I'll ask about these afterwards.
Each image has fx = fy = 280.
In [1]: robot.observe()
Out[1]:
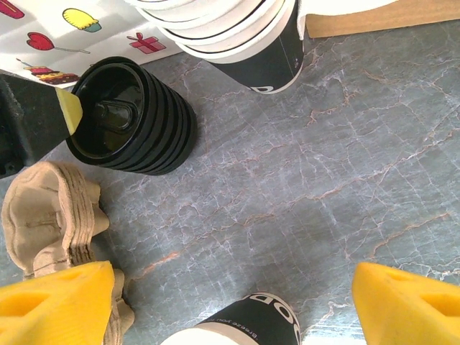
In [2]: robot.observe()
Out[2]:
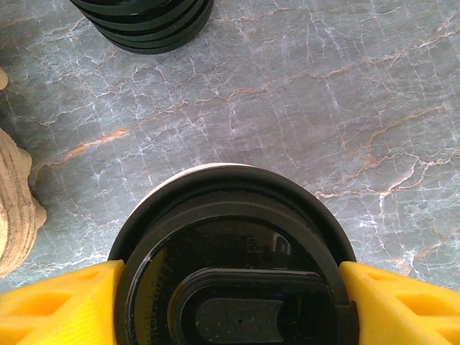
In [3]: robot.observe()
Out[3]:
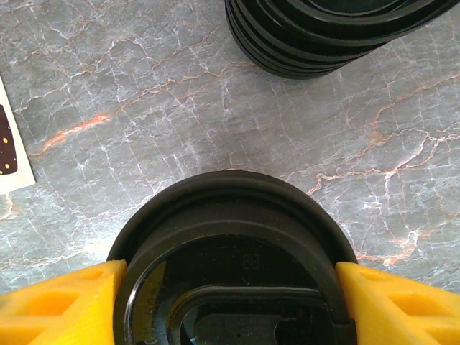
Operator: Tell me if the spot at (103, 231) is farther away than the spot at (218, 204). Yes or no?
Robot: yes
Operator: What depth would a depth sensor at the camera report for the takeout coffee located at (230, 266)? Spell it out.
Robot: three inches
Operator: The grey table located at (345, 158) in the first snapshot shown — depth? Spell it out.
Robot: nine inches
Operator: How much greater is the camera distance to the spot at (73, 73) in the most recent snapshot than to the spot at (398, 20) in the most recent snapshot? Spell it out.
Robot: four inches
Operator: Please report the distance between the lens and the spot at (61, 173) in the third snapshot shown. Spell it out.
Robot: eight inches
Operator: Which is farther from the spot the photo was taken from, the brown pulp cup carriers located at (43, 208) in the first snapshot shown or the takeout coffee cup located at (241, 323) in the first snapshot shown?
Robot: the brown pulp cup carriers
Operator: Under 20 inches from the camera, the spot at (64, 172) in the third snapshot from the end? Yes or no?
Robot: yes
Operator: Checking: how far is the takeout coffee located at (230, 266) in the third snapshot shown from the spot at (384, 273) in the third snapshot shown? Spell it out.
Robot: two inches
